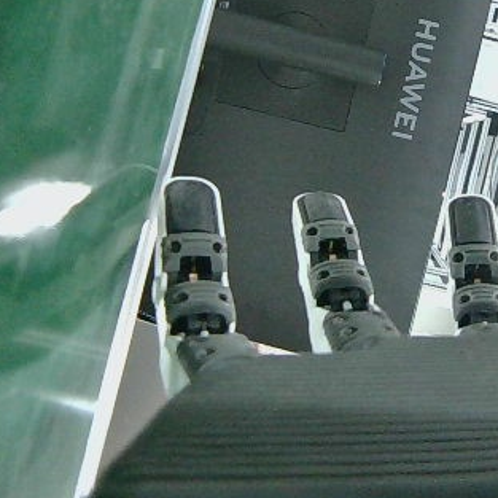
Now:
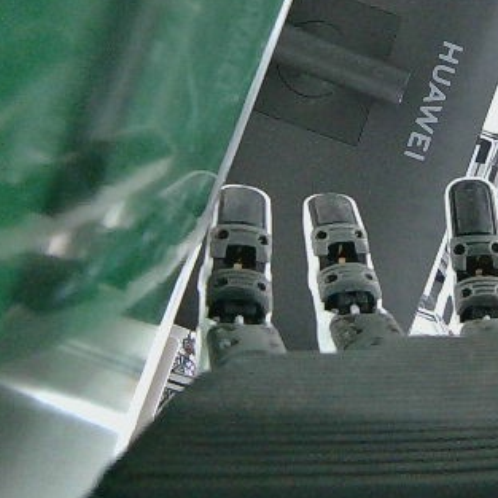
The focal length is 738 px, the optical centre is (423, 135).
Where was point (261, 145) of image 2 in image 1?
[249, 140]
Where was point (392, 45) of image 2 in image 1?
[367, 28]
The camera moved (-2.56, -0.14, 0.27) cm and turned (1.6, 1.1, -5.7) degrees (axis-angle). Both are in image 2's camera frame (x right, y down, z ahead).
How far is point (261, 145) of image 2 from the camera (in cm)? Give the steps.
Same point in image 1: (249, 140)
Lens distortion: small
Without the rotation = (249, 140) rotated by (-1.6, -1.1, 5.7) degrees = (233, 143)
Parallax in x = 233 - 261 = -28 px
Pixels from centre = 233 - 423 = -190 px
Depth = (focal length × move right - pixels from centre × move ahead) / parallax = (738 × (-2.56) - (-190) × 0.27) / (-28) = (-1889.28 - (-51.3)) / (-28) = -1837.98 / (-28) = 65.6 cm
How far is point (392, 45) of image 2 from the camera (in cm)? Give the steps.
Same point in image 1: (367, 28)
Lens distortion: small
Without the rotation = (367, 28) rotated by (-1.6, -1.1, 5.7) degrees = (363, 43)
Parallax in x = 363 - 392 = -29 px
Pixels from centre = 363 - 423 = -60 px
Depth = (focal length × move right - pixels from centre × move ahead) / parallax = (738 × (-2.56) - (-60) × 0.27) / (-29) = (-1889.28 - (-16.2)) / (-29) = -1873.08 / (-29) = 64.6 cm
